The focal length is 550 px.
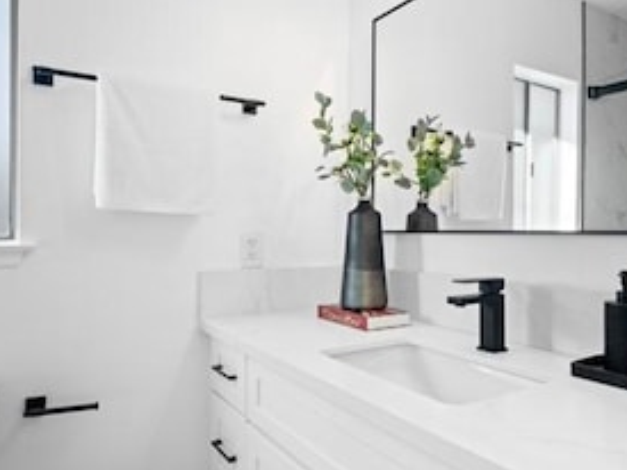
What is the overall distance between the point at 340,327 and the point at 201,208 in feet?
1.78

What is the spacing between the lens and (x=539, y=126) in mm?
1346

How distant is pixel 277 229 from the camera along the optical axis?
6.22 ft

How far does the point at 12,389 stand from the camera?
149 centimetres

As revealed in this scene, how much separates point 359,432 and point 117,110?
3.55 ft

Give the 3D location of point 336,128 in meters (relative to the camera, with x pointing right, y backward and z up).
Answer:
(0.09, -1.97, 0.38)

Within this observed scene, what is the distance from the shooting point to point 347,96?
6.69 ft

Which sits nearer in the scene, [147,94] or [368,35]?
[147,94]

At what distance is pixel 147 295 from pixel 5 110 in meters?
0.65

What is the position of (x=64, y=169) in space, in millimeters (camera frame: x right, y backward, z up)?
(-684, -1547, 181)

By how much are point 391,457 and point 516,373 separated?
385 mm

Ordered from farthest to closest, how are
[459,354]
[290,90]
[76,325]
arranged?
[290,90] → [76,325] → [459,354]

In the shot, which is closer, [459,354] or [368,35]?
[459,354]

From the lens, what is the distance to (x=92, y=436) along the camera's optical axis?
160 cm

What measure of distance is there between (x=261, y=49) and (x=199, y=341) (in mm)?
984

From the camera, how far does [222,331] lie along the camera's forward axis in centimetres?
160

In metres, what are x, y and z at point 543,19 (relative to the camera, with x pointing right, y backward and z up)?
(0.58, -1.34, 0.54)

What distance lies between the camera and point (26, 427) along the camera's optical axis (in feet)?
4.96

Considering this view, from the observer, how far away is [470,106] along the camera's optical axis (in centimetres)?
155

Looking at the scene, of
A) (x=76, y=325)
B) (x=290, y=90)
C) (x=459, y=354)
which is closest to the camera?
(x=459, y=354)

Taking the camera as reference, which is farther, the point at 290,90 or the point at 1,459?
the point at 290,90

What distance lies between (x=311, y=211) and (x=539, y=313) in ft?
2.91

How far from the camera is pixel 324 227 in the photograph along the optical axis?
1.99 m
